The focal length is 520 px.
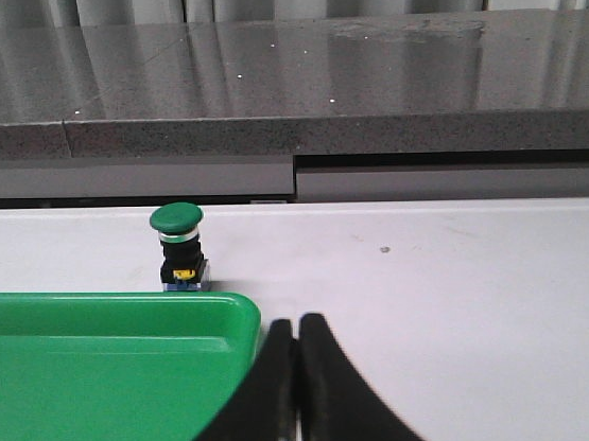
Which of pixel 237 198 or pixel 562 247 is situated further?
pixel 237 198

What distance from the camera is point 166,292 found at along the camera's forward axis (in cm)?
38.2

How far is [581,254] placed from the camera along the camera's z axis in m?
0.448

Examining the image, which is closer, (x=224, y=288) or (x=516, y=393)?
(x=516, y=393)

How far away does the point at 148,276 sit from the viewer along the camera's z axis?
0.448 metres

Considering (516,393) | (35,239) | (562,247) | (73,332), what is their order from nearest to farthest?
(516,393) → (73,332) → (562,247) → (35,239)

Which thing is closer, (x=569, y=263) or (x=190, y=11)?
(x=569, y=263)

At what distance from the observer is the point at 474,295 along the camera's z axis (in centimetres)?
40.6

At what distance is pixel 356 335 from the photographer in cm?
37.3

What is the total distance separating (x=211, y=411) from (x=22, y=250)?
282 mm

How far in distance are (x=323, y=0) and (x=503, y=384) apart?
2.825 feet

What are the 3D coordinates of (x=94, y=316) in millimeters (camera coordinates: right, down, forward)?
(-144, 69, 379)

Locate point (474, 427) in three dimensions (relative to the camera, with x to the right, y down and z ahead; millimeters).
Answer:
(103, 118, 303)

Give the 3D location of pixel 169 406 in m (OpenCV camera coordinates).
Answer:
(-0.077, 0.114, 0.323)

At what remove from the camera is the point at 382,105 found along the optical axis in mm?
518

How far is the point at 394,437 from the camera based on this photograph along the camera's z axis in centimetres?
6.9

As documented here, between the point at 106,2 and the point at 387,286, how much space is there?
83.2cm

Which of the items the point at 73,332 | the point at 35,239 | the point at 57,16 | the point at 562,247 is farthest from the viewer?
the point at 57,16

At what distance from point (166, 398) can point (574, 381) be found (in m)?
0.254

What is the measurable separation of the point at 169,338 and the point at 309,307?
106mm

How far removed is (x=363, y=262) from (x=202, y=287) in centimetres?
14.1

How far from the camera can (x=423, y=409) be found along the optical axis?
0.315 m

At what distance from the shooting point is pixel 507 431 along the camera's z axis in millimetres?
300
